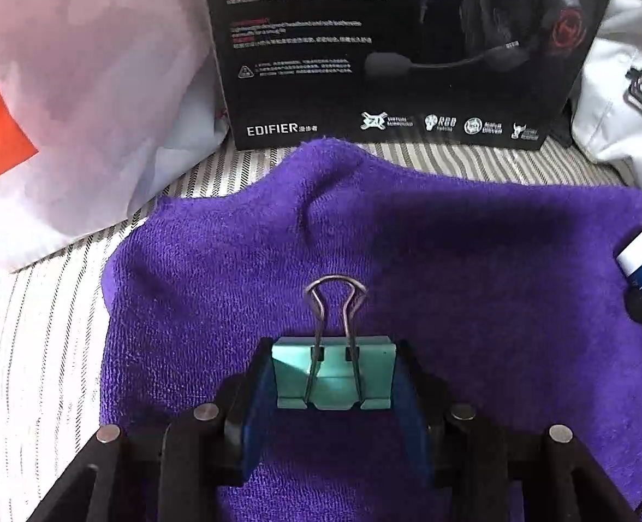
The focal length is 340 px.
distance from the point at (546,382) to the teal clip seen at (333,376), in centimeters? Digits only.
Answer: 9.4
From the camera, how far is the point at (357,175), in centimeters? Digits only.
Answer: 13.1
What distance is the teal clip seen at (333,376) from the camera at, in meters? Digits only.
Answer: 0.107
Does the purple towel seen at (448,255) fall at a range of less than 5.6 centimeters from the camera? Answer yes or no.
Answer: no
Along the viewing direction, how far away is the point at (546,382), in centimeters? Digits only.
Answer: 11.4
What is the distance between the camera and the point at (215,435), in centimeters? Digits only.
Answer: 6.9
